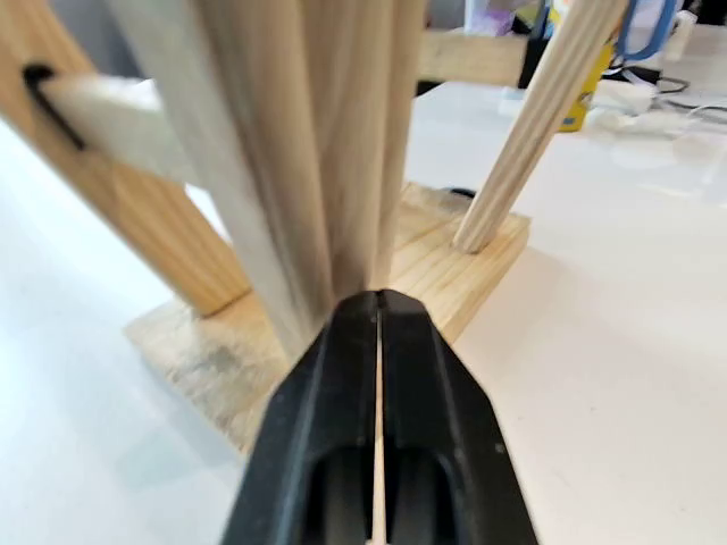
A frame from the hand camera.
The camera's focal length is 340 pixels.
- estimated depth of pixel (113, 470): 153 millimetres
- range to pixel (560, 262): 254 millimetres
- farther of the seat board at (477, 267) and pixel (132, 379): the seat board at (477, 267)
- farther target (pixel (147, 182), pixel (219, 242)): pixel (219, 242)
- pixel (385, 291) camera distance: 91 millimetres
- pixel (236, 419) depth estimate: 156 millimetres
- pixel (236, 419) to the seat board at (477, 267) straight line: 164 millimetres
